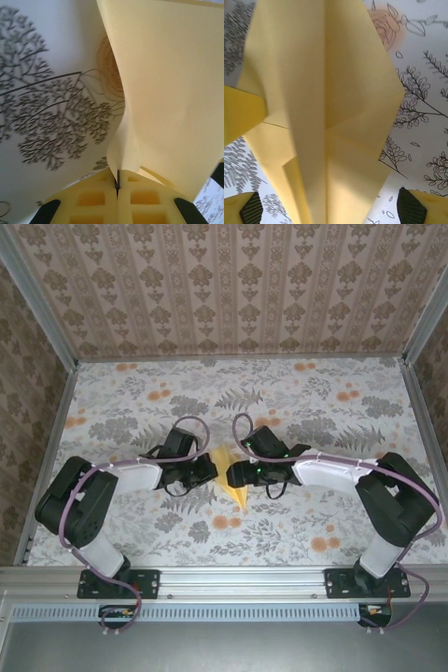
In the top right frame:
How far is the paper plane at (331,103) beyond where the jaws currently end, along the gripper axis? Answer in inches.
Around 1.8 in

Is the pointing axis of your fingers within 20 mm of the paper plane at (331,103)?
No

